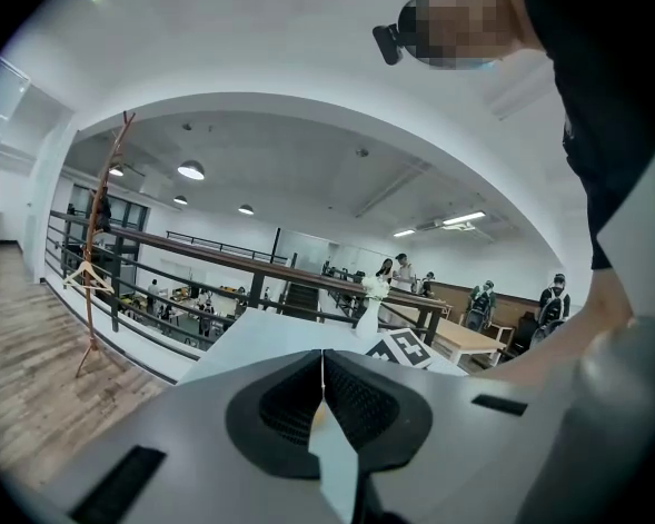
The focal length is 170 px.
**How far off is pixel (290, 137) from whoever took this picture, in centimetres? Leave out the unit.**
308.1

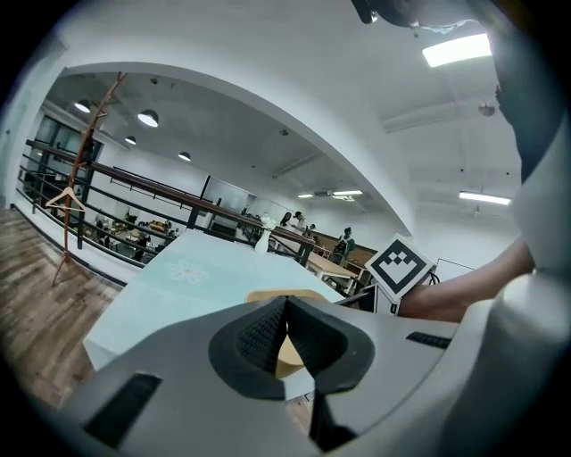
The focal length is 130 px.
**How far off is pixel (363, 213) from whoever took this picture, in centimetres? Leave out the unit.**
482.7

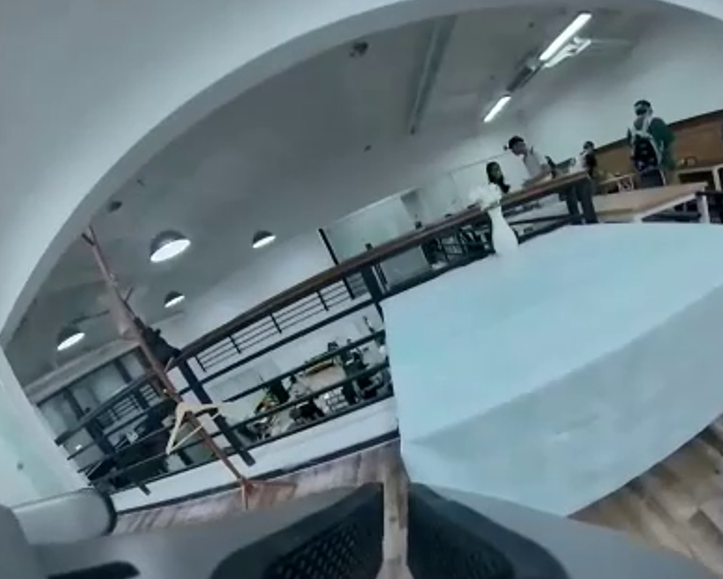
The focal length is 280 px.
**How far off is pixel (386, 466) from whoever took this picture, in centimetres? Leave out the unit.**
125.6

